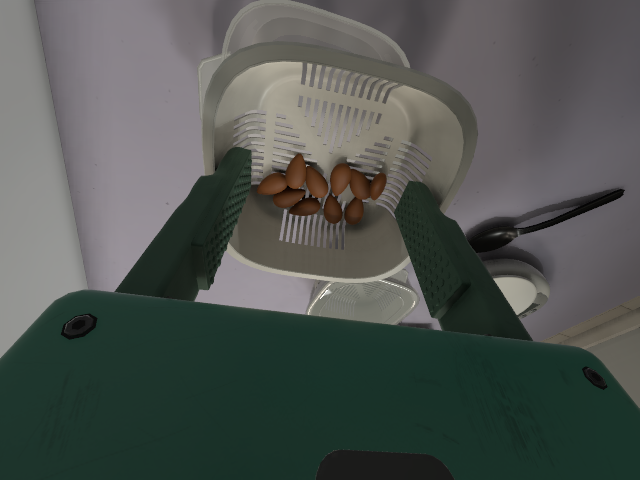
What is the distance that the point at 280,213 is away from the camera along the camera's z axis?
0.596ft

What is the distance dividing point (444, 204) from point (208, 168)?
0.368 ft

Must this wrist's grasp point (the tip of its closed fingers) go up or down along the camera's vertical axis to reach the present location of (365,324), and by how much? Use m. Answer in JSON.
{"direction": "down", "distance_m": 0.049}

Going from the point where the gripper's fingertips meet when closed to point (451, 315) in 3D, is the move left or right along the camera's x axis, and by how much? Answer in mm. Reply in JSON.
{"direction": "right", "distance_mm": 42}

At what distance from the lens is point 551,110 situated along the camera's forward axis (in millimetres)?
210

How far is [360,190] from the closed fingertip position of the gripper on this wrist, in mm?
28

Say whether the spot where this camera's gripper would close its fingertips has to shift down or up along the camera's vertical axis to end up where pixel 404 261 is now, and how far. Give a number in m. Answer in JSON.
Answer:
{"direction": "down", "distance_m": 0.045}

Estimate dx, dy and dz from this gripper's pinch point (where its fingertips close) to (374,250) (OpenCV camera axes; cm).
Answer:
(3.2, 4.0, 3.2)

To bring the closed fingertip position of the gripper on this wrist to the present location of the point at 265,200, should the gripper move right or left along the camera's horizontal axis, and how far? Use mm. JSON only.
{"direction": "left", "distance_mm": 42}

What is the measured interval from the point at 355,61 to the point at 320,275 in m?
0.112

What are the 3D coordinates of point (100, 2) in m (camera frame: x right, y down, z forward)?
(-0.142, -0.153, 0.167)

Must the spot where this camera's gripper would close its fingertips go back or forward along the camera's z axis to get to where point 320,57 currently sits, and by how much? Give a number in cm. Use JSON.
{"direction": "back", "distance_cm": 5.4}

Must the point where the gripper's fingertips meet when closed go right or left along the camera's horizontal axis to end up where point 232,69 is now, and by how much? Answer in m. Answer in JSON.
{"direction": "left", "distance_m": 0.035}

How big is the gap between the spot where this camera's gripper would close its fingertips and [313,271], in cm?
5.7

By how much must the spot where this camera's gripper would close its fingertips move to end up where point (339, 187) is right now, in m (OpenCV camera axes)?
(0.007, 0.000, 0.019)

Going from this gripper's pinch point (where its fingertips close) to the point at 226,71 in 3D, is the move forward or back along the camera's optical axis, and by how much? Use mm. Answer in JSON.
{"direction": "back", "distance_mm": 51}

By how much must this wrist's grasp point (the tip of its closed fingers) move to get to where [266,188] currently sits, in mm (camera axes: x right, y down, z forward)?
(-38, 1, 19)

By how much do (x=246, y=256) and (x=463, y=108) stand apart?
0.417 feet

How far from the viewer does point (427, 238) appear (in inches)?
4.32

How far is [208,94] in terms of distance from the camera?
9.6cm
